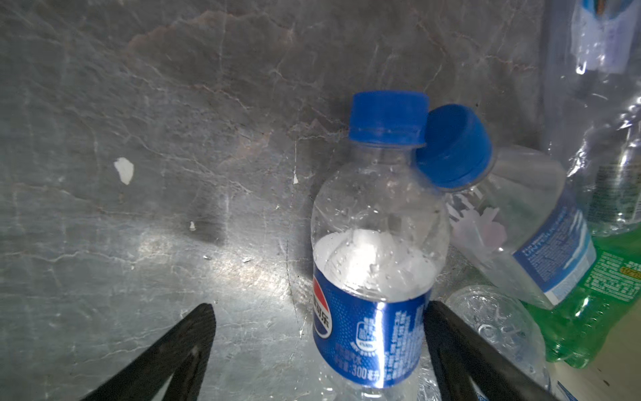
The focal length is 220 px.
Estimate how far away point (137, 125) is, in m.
0.088
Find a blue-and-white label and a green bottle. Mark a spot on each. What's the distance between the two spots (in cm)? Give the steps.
Blue-and-white label: pixel (368, 336), depth ≈ 8.8 cm
Green bottle: pixel (575, 326), depth ≈ 17.5 cm
Difference across the image ≈ 18.6 cm
Depth difference = 17.5 − 8.8 = 8.7 cm
Total distance = √(difference across the image² + depth difference²) = √(18.6² + 8.7²) = 20.5 cm
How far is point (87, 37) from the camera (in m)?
0.076
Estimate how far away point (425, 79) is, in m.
0.120
